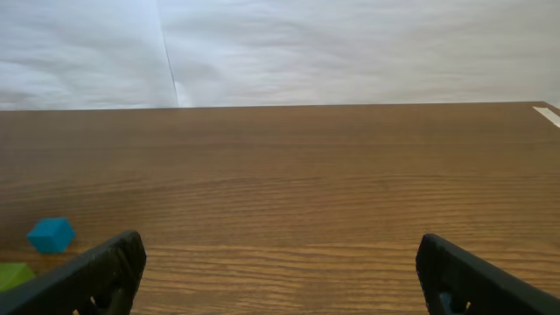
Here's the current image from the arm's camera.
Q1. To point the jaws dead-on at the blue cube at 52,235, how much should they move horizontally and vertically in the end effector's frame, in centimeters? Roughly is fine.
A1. 24 left, 14 down

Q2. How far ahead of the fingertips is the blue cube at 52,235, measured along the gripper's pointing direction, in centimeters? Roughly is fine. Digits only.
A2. 15

